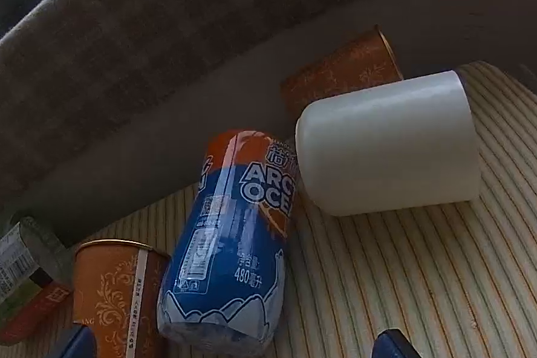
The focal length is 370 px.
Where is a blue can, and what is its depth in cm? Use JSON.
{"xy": [222, 292], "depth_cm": 17.2}
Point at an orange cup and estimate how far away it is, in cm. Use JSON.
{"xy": [118, 276], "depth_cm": 21.2}
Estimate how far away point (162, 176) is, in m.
0.37
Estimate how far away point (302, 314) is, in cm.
20.8
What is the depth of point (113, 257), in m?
0.22
